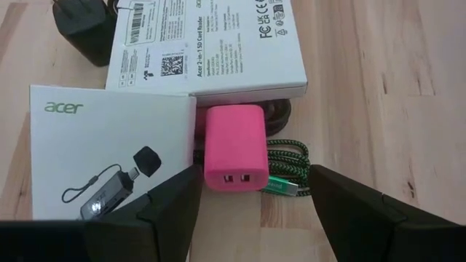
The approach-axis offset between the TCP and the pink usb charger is 0.7 cm.
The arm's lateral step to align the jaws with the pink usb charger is 1.1 cm left.
